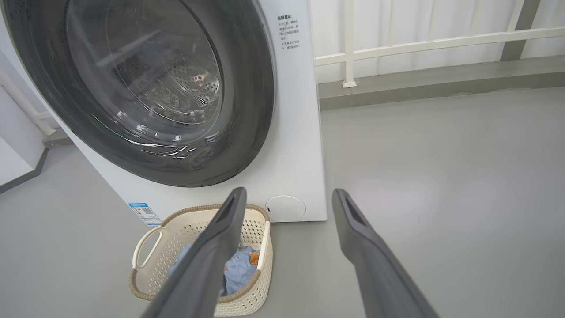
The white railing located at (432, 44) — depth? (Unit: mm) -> 1034 mm
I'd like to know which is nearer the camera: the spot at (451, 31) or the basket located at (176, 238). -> the basket located at (176, 238)
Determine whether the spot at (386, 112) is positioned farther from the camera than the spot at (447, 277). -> yes
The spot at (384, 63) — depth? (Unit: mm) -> 1249 mm
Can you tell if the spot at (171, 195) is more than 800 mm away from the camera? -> no
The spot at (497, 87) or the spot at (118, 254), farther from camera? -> the spot at (497, 87)
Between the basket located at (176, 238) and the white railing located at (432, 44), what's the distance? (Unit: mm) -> 1323 mm
